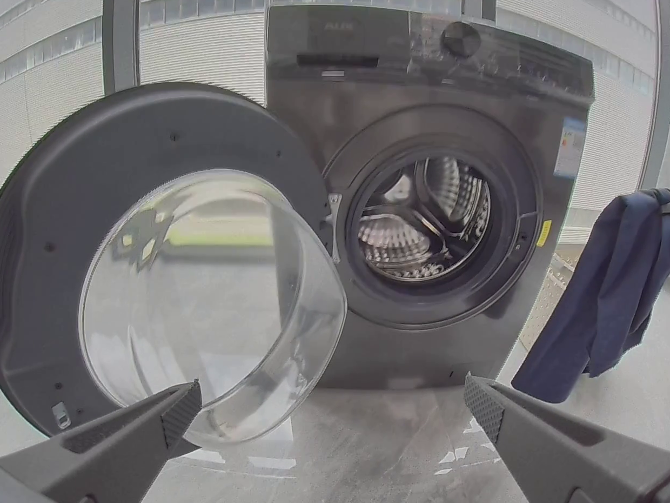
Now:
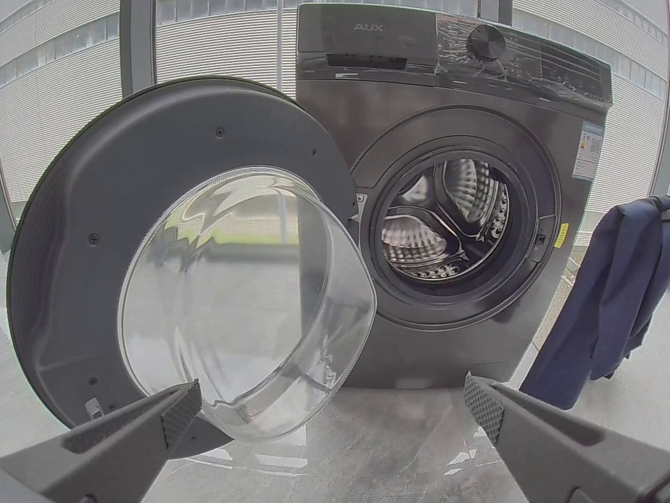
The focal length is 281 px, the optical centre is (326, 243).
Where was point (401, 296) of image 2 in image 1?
[380, 296]
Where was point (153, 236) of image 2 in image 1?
[111, 240]
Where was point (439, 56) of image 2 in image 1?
[412, 54]
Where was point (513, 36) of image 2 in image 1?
[489, 32]
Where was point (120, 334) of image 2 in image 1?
[82, 339]
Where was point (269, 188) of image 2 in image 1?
[231, 191]
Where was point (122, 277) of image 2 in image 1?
[82, 283]
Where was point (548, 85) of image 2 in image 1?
[526, 81]
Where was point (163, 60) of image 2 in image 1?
[149, 63]
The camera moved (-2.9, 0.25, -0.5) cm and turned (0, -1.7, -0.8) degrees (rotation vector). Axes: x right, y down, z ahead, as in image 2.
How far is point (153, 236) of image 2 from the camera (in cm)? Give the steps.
Same point in image 1: (111, 240)
Lens distortion: too large to triangulate
Depth: about 19.7 cm
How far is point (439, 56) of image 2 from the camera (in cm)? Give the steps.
Same point in image 1: (412, 54)
Lens distortion: too large to triangulate
Depth: about 35.7 cm
